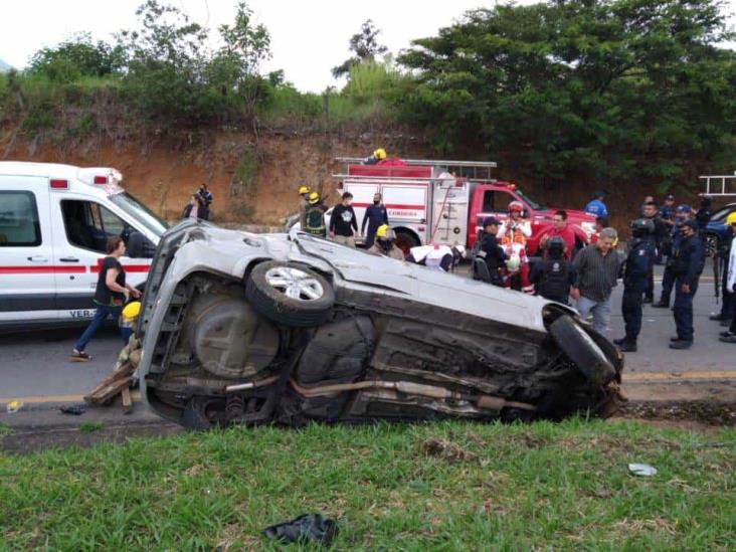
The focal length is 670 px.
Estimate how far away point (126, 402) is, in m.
5.613
